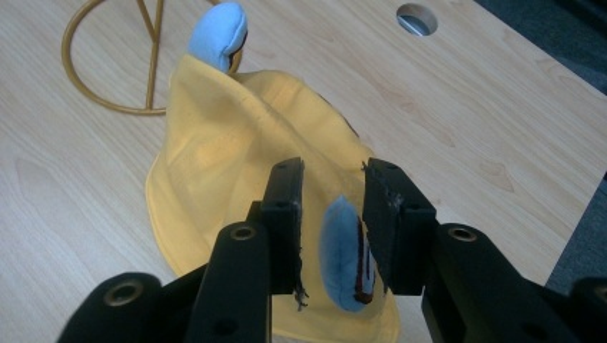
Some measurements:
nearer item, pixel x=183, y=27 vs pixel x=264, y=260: pixel x=264, y=260
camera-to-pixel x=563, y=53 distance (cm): 124.3
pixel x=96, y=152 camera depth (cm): 25.2
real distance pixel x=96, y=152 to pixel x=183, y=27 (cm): 14.7
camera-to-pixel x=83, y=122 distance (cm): 26.0
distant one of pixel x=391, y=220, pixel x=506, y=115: pixel x=506, y=115
